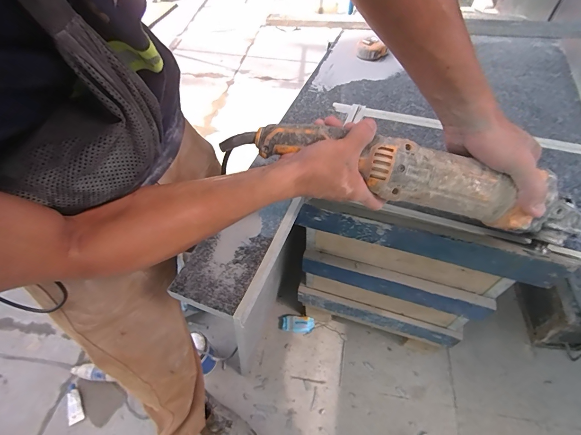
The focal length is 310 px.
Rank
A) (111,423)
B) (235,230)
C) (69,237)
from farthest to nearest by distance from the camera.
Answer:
(111,423) > (235,230) > (69,237)

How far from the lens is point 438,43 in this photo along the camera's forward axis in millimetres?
289

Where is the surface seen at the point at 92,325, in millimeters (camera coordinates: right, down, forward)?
(-294, 160, 458)

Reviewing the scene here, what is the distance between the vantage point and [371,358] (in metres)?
1.00

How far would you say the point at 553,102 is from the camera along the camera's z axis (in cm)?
55.5

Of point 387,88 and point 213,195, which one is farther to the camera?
point 387,88

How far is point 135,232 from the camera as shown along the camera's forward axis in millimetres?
293

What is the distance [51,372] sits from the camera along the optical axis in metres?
0.98

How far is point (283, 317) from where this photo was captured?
1.08 m

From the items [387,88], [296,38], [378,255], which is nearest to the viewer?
[387,88]

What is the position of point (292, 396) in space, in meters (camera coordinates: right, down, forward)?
(0.006, 0.546, 0.942)

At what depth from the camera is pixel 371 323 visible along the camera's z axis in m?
0.92

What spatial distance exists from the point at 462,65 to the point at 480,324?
1023mm

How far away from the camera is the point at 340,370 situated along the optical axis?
980 mm

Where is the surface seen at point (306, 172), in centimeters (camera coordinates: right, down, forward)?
(1.6, -4.6, 31.7)

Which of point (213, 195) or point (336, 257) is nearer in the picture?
point (213, 195)

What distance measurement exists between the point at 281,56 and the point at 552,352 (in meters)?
2.21

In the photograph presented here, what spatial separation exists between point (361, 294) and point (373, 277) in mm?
188

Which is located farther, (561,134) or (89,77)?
(561,134)

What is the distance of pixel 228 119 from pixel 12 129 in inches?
67.41

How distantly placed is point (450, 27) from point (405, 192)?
0.517 ft

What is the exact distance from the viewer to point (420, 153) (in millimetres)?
328

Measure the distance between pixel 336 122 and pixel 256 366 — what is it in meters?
0.90
